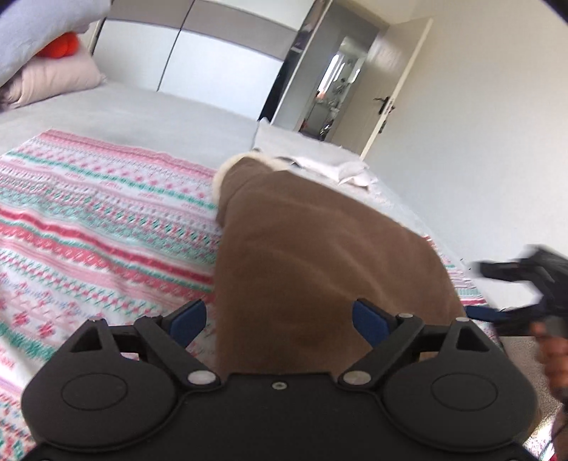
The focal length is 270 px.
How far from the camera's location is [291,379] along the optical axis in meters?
0.061

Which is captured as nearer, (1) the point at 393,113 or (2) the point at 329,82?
(1) the point at 393,113

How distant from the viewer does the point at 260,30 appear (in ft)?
5.111

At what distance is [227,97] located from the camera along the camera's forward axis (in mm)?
1845

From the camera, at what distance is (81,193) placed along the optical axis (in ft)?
0.984

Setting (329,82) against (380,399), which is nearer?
(380,399)

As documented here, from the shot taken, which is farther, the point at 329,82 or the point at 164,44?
the point at 329,82

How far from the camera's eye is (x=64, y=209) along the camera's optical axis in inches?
10.25

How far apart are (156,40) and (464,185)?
7.947 feet

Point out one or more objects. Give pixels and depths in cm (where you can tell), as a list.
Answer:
- patterned blanket [89,227]: 26.0 cm
- grey bed [142,114]: 72.5 cm
- white cloth [337,170]: 89.3 cm
- open door [383,92]: 191.1 cm
- folded brown fleece garment [312,255]

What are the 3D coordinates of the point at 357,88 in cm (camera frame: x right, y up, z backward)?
(82.7, 159.1, -235.1)

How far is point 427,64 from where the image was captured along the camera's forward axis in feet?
4.999

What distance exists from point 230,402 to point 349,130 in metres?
2.652

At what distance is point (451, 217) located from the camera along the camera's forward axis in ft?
4.529

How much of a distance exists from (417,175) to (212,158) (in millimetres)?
1577

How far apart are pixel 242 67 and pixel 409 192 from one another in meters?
1.570

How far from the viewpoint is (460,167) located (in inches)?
52.32

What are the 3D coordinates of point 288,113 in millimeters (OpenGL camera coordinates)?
(149, 1855, -3572)
